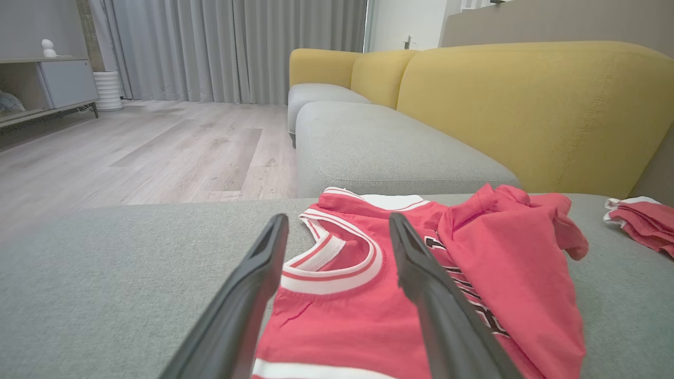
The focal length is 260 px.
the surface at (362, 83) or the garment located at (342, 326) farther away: surface at (362, 83)
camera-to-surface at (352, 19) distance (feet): 10
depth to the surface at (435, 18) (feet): 5
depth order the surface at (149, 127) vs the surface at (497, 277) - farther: surface at (149, 127)
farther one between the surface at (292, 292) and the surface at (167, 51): surface at (167, 51)
